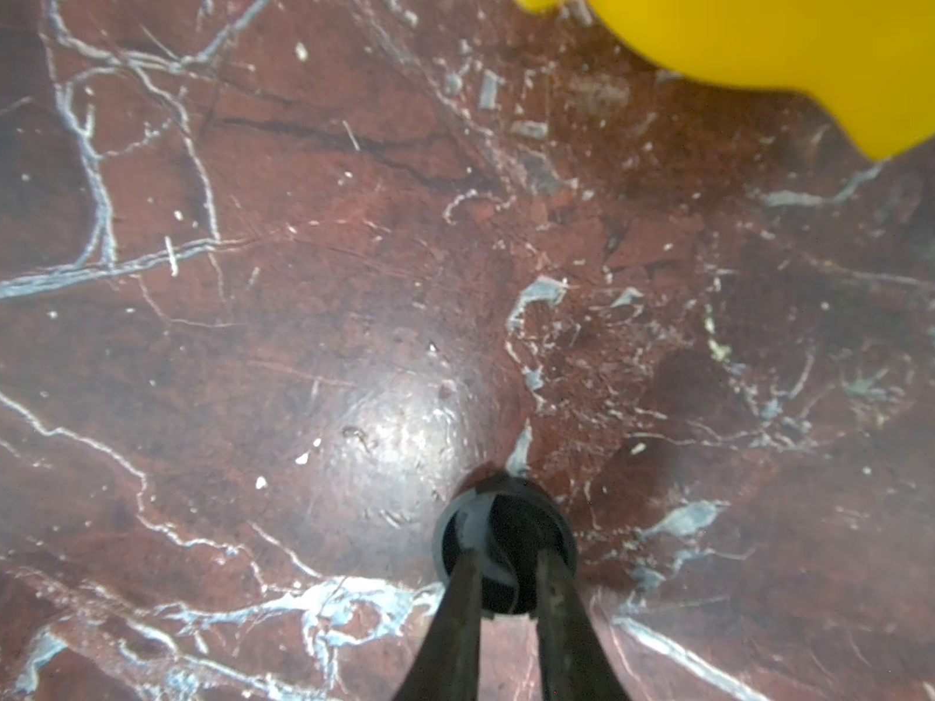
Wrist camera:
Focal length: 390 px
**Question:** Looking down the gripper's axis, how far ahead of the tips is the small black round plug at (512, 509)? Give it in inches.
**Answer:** 0.4 inches.

